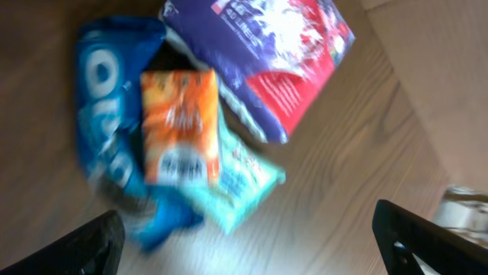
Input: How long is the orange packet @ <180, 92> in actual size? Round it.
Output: ~8 cm.
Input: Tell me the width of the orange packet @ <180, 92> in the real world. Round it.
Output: ~5 cm.
